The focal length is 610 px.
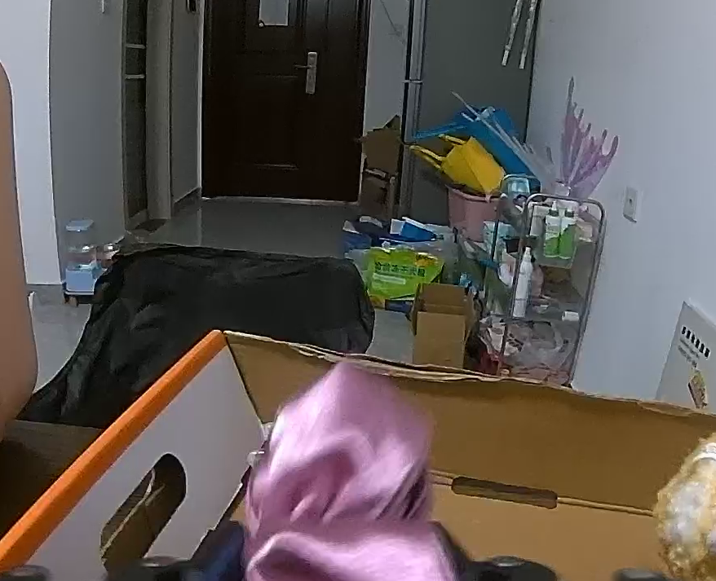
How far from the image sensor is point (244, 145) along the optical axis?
4492 millimetres

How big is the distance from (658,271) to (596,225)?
38.5 cm

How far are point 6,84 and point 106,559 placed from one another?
0.241m

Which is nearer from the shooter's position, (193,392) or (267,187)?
(193,392)

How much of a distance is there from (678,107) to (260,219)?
3.108 meters

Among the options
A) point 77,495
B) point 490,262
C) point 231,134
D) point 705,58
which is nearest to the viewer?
point 77,495

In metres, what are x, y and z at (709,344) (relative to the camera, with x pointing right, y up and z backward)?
(0.715, -0.084, -1.094)

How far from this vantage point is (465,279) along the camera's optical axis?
233.9cm

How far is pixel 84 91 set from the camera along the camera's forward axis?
252.2 cm

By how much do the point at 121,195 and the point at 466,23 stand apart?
6.539ft

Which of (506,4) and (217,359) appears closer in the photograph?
(217,359)

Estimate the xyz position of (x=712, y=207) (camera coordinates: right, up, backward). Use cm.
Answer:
(75.1, 20.3, -114.0)

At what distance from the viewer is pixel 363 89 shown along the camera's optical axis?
4360 millimetres

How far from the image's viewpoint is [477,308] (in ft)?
7.044

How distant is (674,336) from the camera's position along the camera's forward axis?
1237mm

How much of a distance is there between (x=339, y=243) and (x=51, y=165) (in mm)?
1768

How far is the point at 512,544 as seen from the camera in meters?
0.276

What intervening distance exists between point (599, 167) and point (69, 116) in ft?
6.967

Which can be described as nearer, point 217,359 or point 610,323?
point 217,359

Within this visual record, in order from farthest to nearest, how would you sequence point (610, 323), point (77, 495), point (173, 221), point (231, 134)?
point (231, 134) > point (173, 221) > point (610, 323) > point (77, 495)

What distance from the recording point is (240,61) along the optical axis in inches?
168.06

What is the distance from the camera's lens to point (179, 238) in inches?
140.51

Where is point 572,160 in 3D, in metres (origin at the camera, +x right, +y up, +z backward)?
(0.750, 0.473, -2.029)
